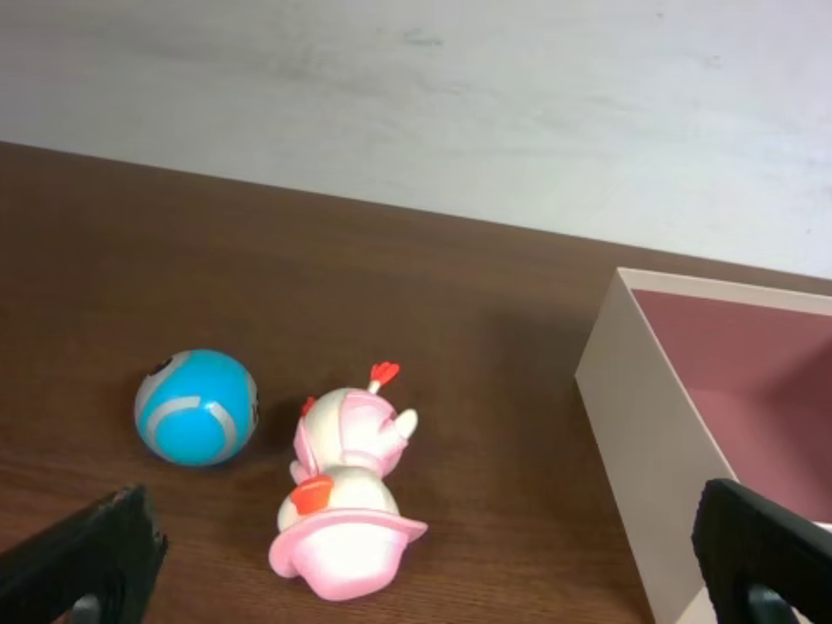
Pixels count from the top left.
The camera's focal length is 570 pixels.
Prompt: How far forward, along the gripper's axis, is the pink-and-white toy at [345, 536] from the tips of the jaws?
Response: 9.4cm

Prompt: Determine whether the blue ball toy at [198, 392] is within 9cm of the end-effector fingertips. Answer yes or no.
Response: no

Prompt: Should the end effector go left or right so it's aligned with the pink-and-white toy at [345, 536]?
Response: left

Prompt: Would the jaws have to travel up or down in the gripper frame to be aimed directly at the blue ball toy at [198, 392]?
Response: down

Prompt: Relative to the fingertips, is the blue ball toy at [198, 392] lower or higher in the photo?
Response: higher

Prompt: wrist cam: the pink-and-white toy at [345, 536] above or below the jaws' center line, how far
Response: 10.9cm down

